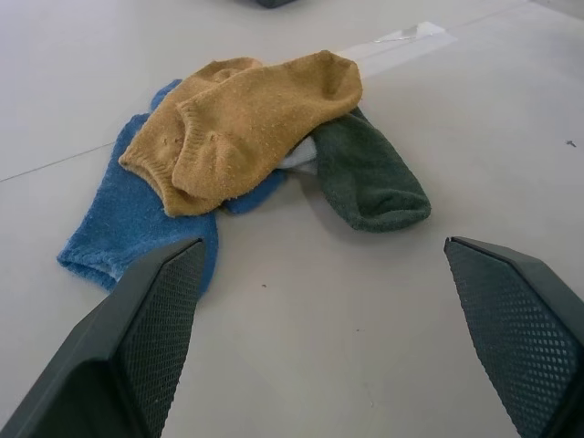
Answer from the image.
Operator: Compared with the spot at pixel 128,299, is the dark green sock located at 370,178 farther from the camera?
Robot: Yes
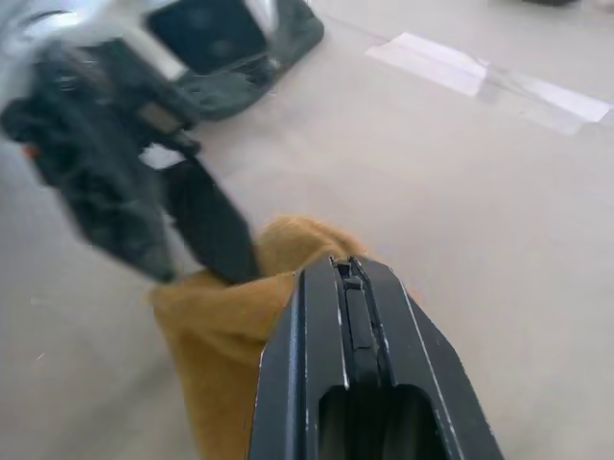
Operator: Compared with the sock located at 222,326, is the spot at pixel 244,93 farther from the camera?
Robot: Yes
